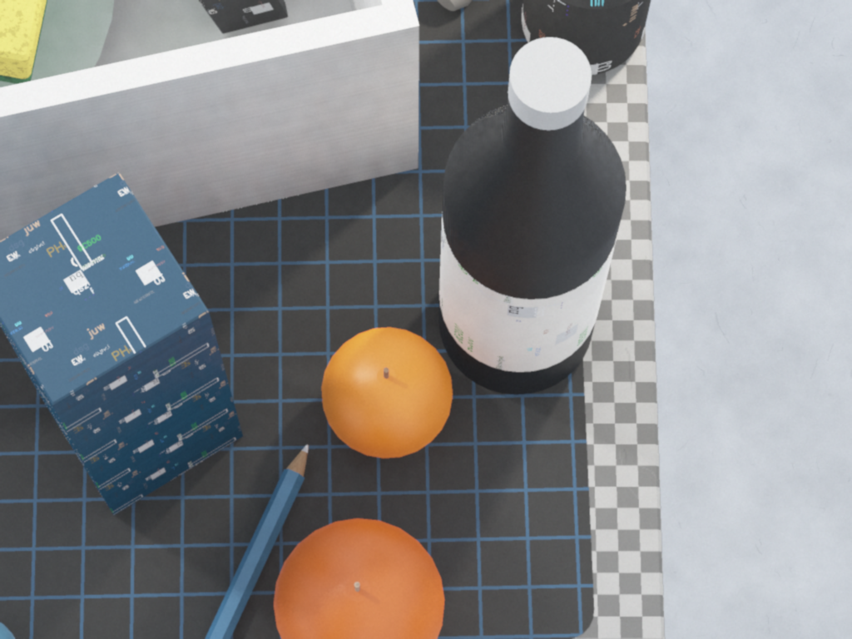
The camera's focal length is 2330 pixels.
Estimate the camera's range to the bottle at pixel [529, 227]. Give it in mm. 937 millimetres
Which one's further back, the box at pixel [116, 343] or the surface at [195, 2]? the surface at [195, 2]
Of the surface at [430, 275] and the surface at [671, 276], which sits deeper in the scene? the surface at [671, 276]
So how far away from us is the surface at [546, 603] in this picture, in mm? 1104 millimetres
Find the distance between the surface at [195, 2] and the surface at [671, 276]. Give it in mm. 829 millimetres
